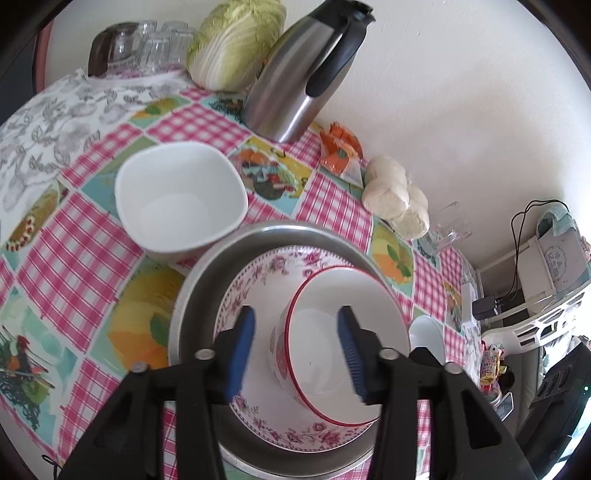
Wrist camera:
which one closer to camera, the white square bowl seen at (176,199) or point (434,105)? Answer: white square bowl seen at (176,199)
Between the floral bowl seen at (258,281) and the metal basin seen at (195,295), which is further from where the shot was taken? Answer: floral bowl
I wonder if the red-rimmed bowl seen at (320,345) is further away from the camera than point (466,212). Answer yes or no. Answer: No.
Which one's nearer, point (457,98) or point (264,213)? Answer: point (264,213)
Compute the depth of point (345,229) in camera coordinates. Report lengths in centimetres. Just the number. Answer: 33.6
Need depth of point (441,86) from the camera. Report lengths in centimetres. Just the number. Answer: 31.1
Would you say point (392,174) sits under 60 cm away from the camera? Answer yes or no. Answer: Yes.
